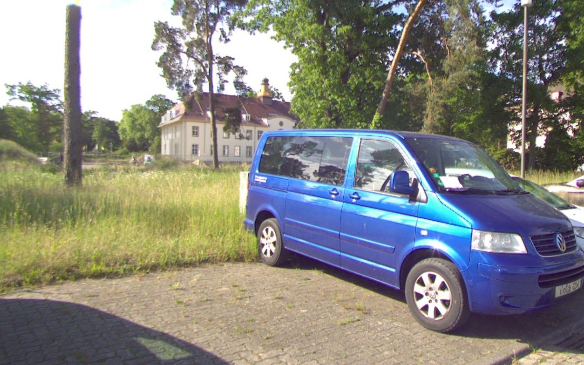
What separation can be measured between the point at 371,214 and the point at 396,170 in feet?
1.77

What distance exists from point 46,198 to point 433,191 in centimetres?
893

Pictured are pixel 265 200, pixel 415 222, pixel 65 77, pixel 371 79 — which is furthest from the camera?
pixel 371 79

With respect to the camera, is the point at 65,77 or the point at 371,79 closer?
the point at 65,77

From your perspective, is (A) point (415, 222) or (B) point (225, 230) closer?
(A) point (415, 222)

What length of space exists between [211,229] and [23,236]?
8.34 feet

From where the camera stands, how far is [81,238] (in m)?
6.79

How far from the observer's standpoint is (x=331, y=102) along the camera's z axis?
37.9 meters

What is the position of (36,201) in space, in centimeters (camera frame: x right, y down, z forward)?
(-515, 36, 989)

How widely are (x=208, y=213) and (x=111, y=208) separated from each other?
1.59 meters

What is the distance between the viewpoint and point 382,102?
34.4m

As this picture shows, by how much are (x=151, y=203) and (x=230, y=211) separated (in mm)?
1665

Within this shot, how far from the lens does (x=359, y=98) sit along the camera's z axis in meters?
38.9

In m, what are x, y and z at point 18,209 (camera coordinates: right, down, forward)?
(-4.83, 0.45, 8.70)

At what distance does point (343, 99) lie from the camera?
116 feet

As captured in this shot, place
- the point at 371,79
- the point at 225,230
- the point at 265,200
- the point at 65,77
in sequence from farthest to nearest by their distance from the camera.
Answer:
the point at 371,79, the point at 65,77, the point at 225,230, the point at 265,200

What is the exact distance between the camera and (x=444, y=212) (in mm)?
4291

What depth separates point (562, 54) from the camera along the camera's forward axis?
3830 centimetres

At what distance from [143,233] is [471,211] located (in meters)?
5.27

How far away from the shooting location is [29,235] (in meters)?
6.68

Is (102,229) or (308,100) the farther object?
(308,100)

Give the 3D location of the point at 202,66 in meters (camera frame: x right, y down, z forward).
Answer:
(-9.09, -11.46, 48.00)

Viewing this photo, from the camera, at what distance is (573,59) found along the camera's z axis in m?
37.7
